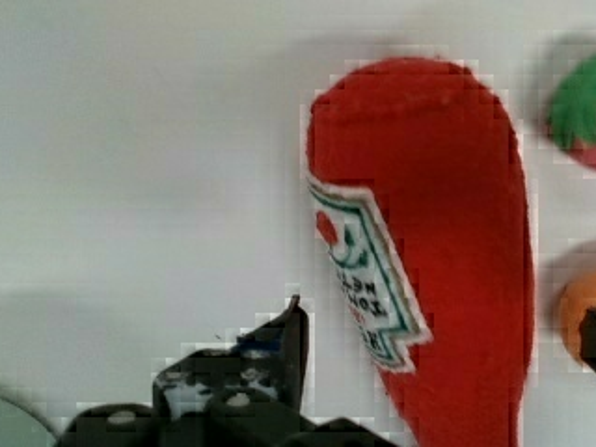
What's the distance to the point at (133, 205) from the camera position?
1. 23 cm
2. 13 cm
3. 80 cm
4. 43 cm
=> 1. 23 cm
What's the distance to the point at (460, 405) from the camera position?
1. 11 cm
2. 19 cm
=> 2. 19 cm
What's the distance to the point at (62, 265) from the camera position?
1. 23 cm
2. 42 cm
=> 1. 23 cm
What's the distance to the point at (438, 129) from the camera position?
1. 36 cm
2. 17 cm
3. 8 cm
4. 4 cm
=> 2. 17 cm
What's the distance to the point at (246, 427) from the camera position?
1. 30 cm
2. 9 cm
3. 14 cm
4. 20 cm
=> 2. 9 cm
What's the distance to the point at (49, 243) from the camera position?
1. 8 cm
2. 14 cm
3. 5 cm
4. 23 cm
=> 4. 23 cm
